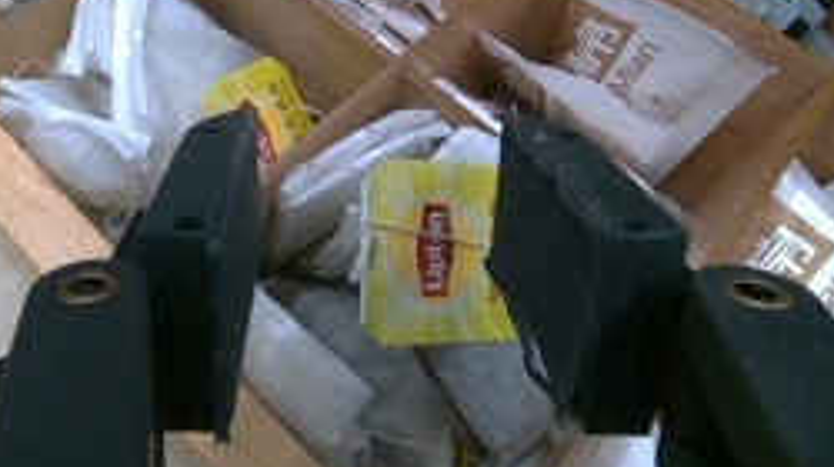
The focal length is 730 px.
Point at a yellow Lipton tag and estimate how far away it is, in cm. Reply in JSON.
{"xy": [432, 298], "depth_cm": 11.4}
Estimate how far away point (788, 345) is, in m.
0.060
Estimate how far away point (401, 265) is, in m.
0.112
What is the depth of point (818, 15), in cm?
16.2
